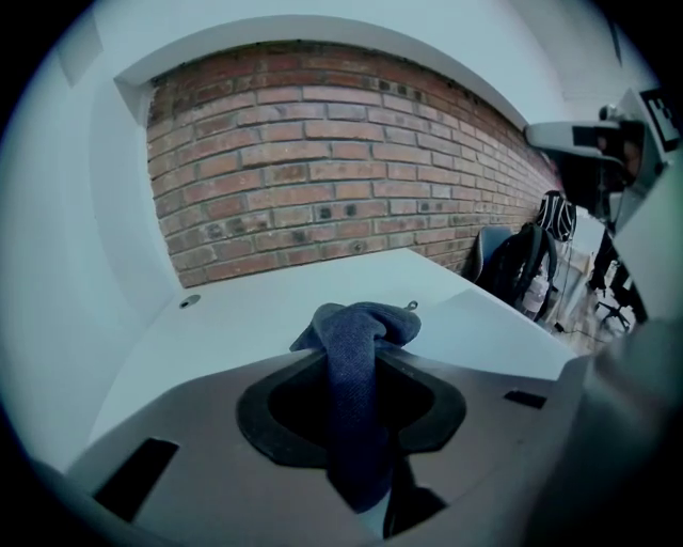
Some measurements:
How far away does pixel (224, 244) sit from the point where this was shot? 40.0 cm.
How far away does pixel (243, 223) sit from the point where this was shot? 39.8 cm.
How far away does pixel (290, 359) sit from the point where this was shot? 7.7 cm.
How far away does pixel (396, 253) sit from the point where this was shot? 53.7 cm.
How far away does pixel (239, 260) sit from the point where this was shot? 43.2 cm.
